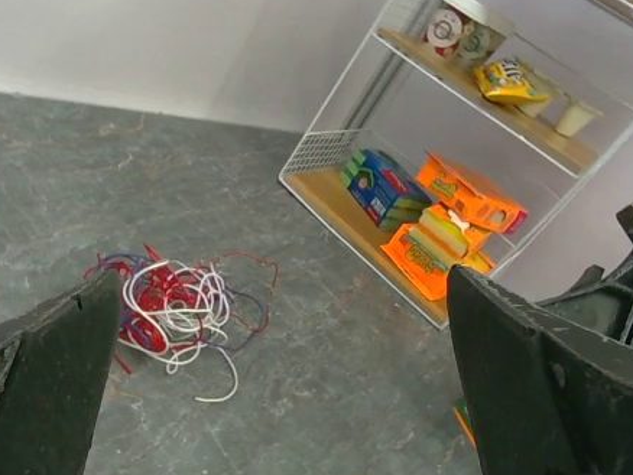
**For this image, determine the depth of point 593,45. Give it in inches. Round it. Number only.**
30

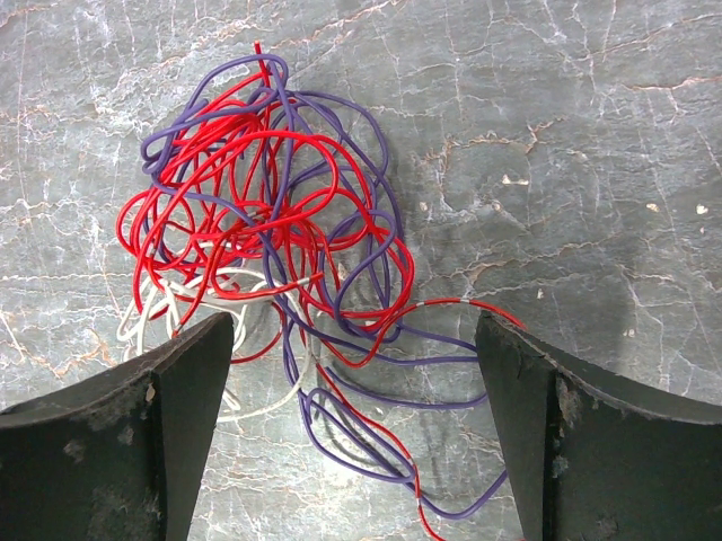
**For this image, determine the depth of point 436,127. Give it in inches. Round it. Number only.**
7

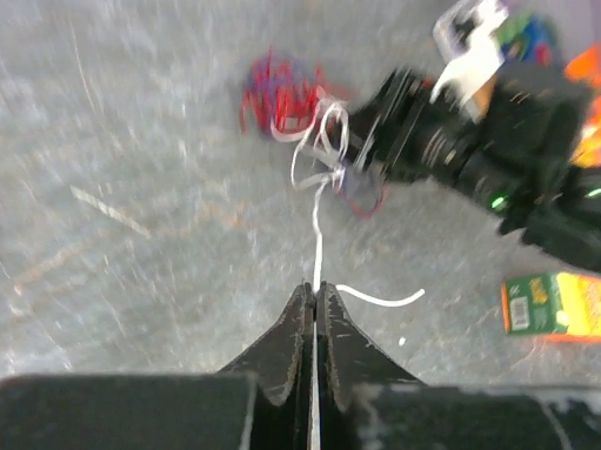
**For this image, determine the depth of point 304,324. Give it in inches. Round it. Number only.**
4

